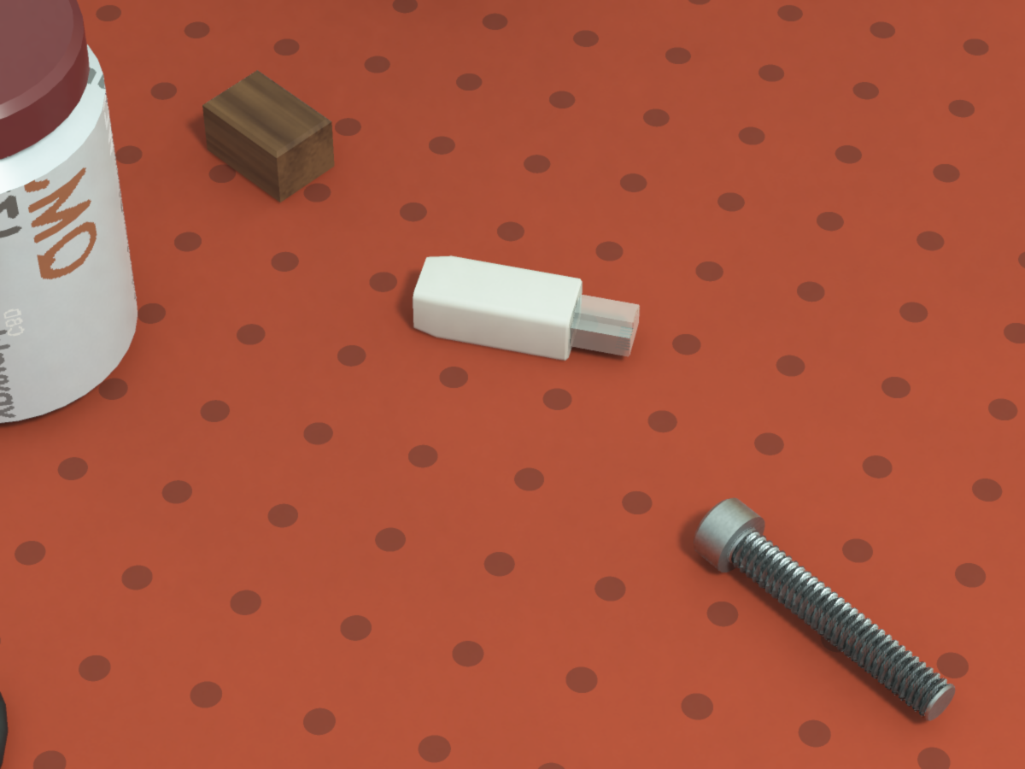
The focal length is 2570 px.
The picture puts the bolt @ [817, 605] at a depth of 570 millimeters.
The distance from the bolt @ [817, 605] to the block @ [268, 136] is 194 millimeters.
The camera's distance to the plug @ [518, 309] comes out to 624 millimeters.
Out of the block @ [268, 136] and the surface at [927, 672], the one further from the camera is the block @ [268, 136].
